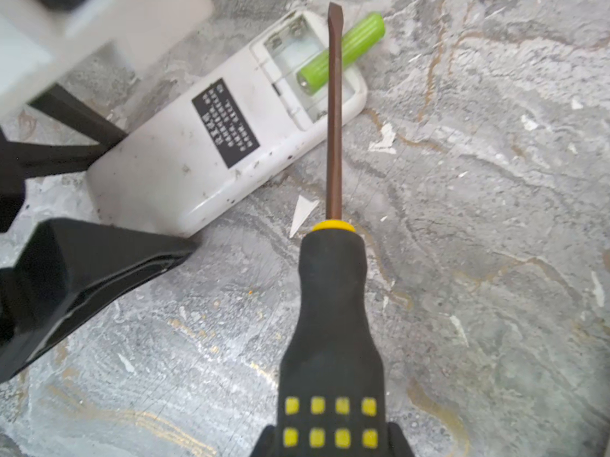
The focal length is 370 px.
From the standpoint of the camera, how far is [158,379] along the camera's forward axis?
0.181 metres

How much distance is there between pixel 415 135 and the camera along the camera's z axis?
161 millimetres

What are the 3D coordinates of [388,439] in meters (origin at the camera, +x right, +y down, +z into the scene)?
(0.017, 0.041, 0.073)

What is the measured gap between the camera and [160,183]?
0.167 metres

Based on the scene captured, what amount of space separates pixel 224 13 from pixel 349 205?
0.114m

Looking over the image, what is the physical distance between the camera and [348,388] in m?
0.075

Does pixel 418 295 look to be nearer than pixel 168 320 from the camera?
Yes

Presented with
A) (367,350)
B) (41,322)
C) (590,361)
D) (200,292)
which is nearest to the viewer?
(367,350)

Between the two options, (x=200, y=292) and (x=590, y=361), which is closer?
(x=590, y=361)

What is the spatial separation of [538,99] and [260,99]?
118 millimetres

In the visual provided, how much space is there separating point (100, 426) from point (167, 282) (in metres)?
0.074

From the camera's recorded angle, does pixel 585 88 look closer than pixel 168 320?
Yes

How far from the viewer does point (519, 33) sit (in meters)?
0.154

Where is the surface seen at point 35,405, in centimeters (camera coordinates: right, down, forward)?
(-13.8, 8.6, 19.7)

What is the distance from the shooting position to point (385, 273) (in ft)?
0.520

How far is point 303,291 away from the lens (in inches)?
3.67

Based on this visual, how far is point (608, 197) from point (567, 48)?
61 mm

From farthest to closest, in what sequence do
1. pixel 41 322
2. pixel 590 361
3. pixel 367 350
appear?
pixel 590 361 > pixel 41 322 > pixel 367 350

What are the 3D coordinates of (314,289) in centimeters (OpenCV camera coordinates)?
(0.2, 1.4, 9.1)

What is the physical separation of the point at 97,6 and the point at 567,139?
16.5 cm

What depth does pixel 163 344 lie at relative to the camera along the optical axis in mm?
182

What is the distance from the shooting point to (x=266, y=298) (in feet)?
0.561

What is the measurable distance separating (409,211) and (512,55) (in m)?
0.077
